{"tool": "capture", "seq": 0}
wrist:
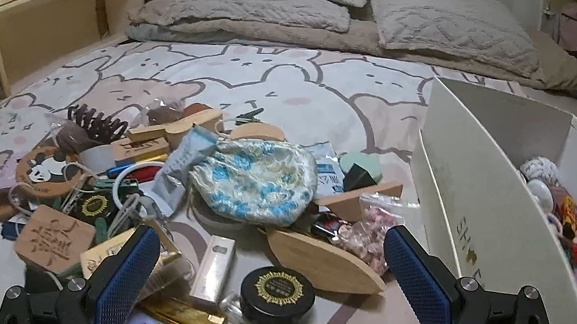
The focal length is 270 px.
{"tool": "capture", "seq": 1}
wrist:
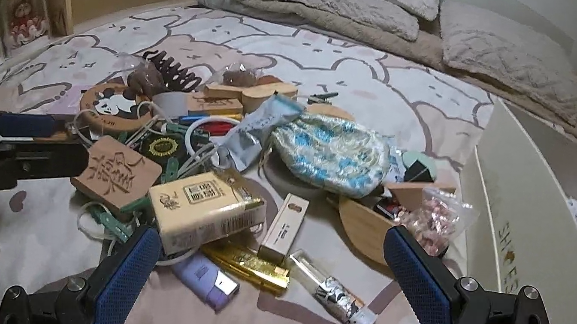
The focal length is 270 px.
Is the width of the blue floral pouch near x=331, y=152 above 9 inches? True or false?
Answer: false
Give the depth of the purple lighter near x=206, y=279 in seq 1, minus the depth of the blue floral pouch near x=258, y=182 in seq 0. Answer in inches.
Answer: -2.4 inches
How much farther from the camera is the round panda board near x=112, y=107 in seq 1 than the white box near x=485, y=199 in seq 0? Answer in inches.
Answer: 5.7 inches
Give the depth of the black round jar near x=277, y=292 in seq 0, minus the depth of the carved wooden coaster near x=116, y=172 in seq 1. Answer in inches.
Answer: -2.2 inches
